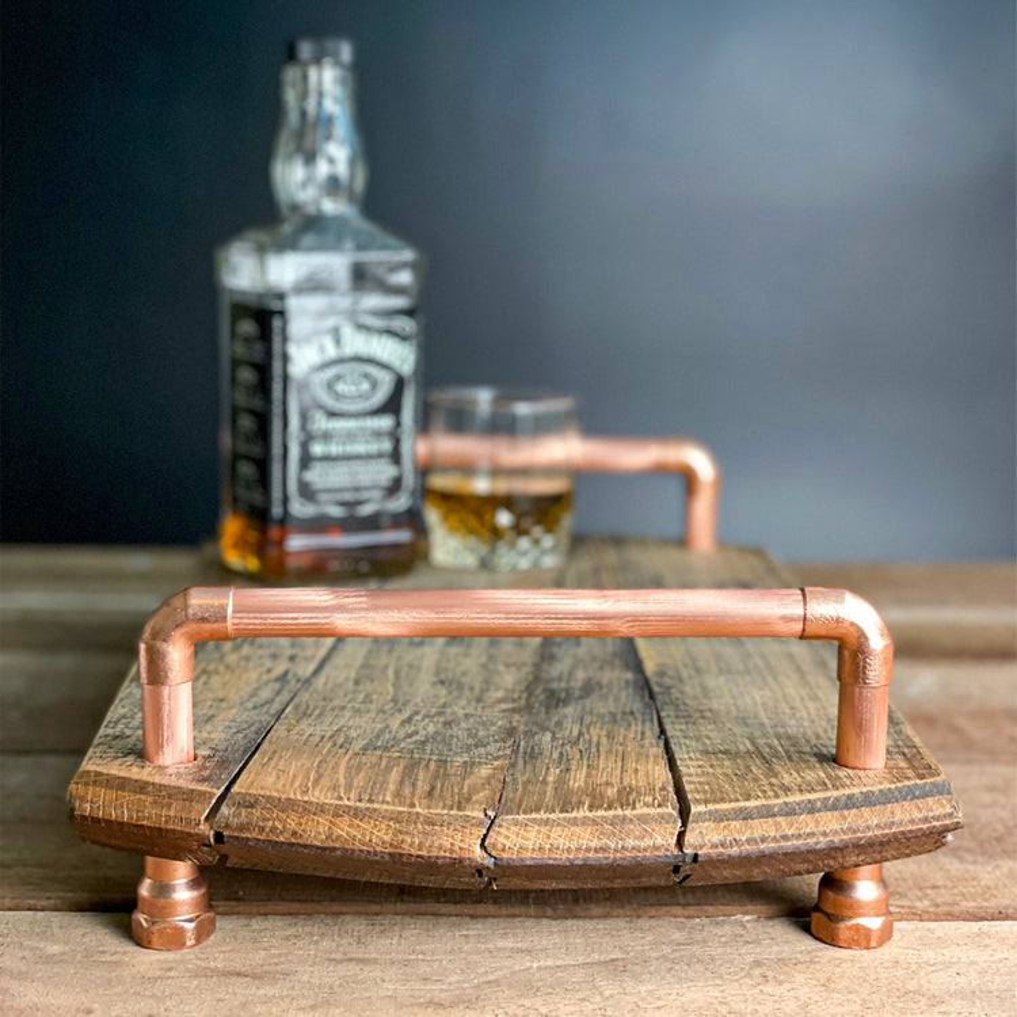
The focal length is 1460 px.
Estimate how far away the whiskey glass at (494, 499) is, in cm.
104.1
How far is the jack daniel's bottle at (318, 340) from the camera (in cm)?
100.1
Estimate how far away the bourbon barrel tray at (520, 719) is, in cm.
61.8
